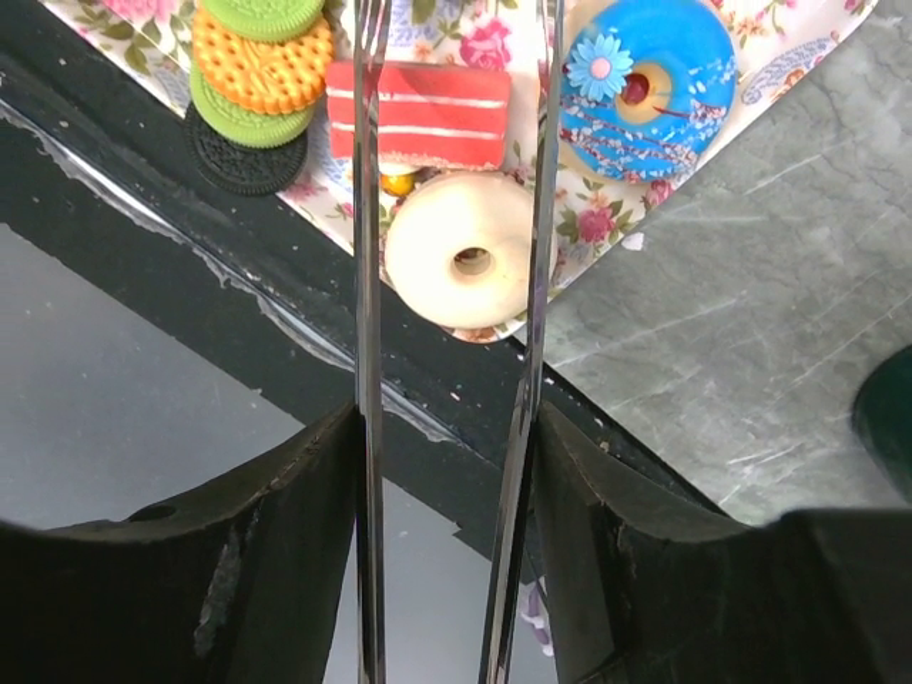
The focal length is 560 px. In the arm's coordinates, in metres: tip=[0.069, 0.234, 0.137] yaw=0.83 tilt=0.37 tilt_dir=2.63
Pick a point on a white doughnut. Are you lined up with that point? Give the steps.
White doughnut: at (466, 210)
Going straight down, the gripper lands at: (477, 272)
Error right in the picture ≈ -0.003 m
Error up in the picture ≈ 0.028 m
Picture right, in the arm's axes = (cos(yaw), sin(yaw)) = (cos(0.83), sin(0.83)) = (0.675, 0.738)
Picture up, in the arm's axes = (-sin(yaw), cos(yaw)) = (-0.738, 0.675)
Move = error right * picture right + error up * picture up = -0.003 * (0.675, 0.738) + 0.028 * (-0.738, 0.675) = (-0.023, 0.017) m
Goal = tip + move = (0.069, 0.234) + (-0.023, 0.017) = (0.046, 0.251) m
Distance to move = sqrt((-0.023)^2 + 0.017^2) = 0.029 m
Lined up (within 0.02 m)? 0.029 >= 0.02, so no
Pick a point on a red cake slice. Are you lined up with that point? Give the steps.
Red cake slice: at (442, 113)
Going straight down, the gripper lands at: (477, 272)
Error right in the picture ≈ -0.013 m
Error up in the picture ≈ 0.061 m
Picture right, in the arm's axes = (cos(yaw), sin(yaw)) = (cos(0.83), sin(0.83)) = (0.675, 0.738)
Picture up, in the arm's axes = (-sin(yaw), cos(yaw)) = (-0.738, 0.675)
Move = error right * picture right + error up * picture up = -0.013 * (0.675, 0.738) + 0.061 * (-0.738, 0.675) = (-0.054, 0.032) m
Goal = tip + move = (0.069, 0.234) + (-0.054, 0.032) = (0.015, 0.266) m
Distance to move = sqrt((-0.054)^2 + 0.032^2) = 0.063 m
Lined up (within 0.02 m)? 0.063 >= 0.02, so no
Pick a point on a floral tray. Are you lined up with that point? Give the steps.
Floral tray: at (780, 36)
Going straight down, the gripper lands at: (477, 272)
Error right in the picture ≈ 0.110 m
Error up in the picture ≈ 0.086 m
Picture right, in the arm's axes = (cos(yaw), sin(yaw)) = (cos(0.83), sin(0.83)) = (0.675, 0.738)
Picture up, in the arm's axes = (-sin(yaw), cos(yaw)) = (-0.738, 0.675)
Move = error right * picture right + error up * picture up = 0.110 * (0.675, 0.738) + 0.086 * (-0.738, 0.675) = (0.011, 0.139) m
Goal = tip + move = (0.069, 0.234) + (0.011, 0.139) = (0.080, 0.373) m
Distance to move = sqrt(0.011^2 + 0.139^2) = 0.139 m
Lined up (within 0.02 m)? 0.139 >= 0.02, so no
